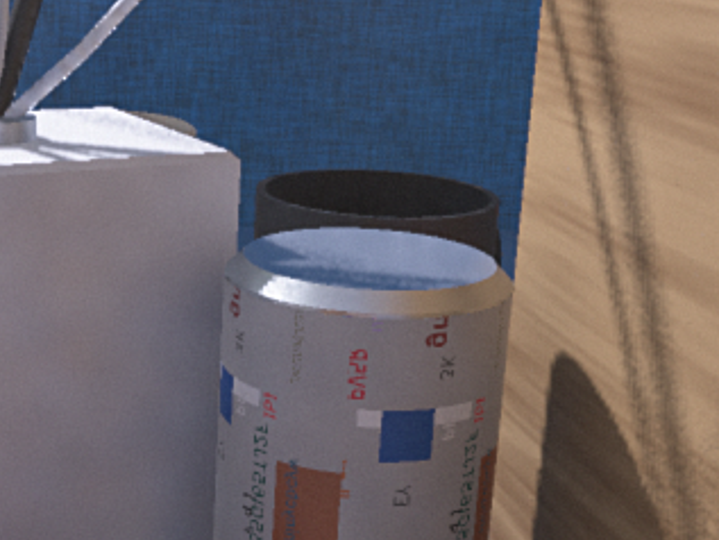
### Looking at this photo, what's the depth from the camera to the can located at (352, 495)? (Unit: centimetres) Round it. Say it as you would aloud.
thirty-four centimetres

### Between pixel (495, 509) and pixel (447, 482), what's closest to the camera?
pixel (447, 482)

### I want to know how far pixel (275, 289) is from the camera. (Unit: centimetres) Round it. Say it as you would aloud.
thirty-four centimetres

